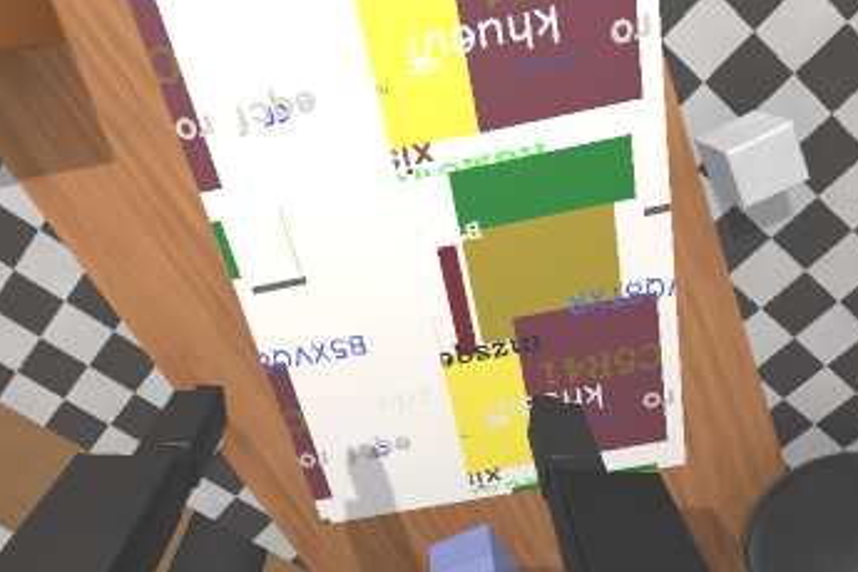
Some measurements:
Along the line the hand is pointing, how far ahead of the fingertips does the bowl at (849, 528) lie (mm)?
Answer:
105
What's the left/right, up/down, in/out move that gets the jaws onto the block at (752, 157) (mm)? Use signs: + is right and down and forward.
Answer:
(+145, -57, +82)
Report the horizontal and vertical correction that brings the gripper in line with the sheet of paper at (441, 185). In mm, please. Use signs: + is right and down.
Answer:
(+22, -38)
